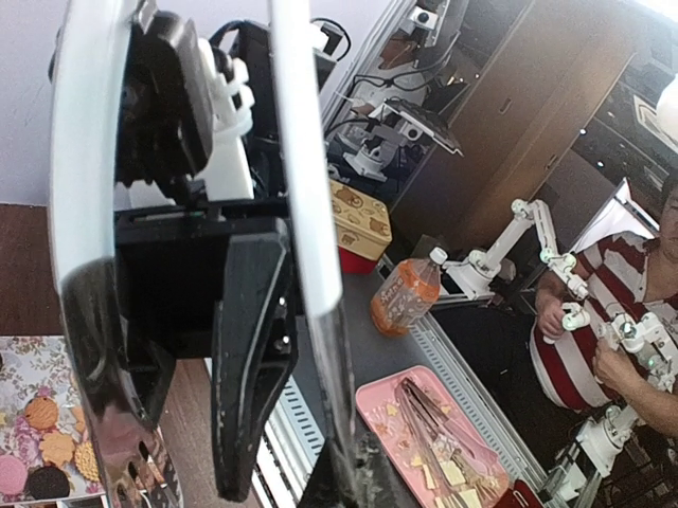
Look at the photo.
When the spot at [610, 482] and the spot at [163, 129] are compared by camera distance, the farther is the spot at [610, 482].
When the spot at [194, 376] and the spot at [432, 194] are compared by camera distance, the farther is the spot at [432, 194].
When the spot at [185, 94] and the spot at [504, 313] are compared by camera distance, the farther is the spot at [504, 313].
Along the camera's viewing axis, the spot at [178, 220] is twelve centimetres out.
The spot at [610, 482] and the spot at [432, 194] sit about two hundred sixty-nine centimetres from each other.
